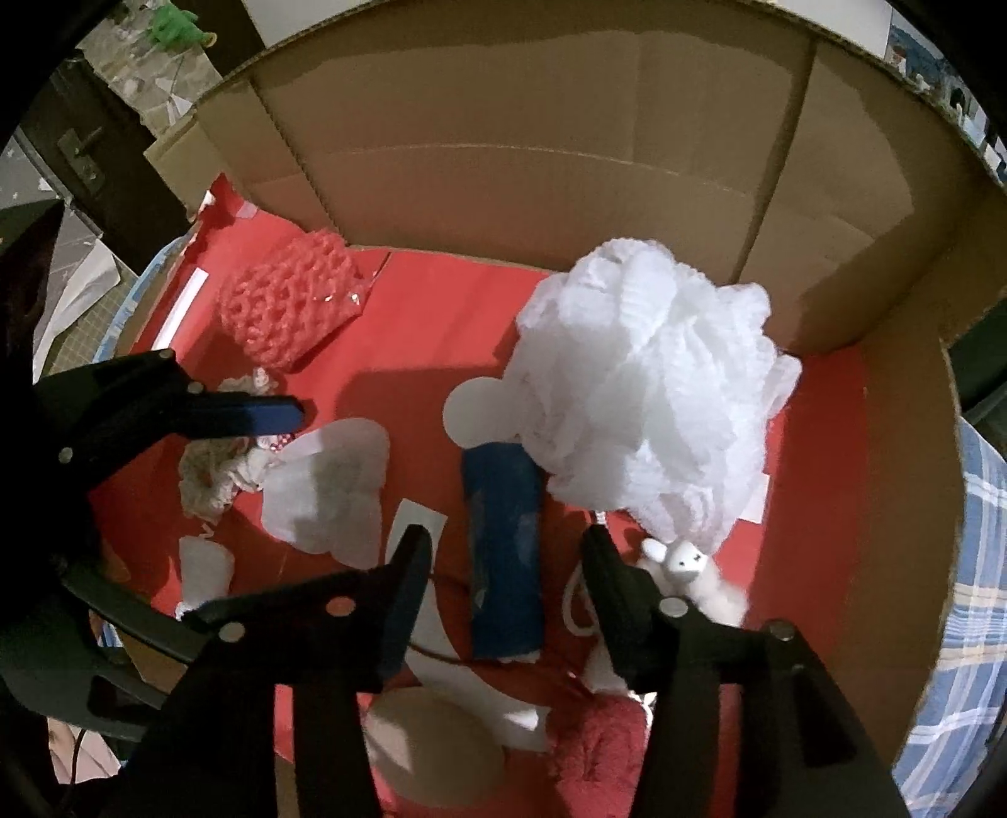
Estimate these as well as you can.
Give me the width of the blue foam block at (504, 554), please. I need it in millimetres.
23
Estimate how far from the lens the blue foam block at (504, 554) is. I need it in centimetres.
11.8
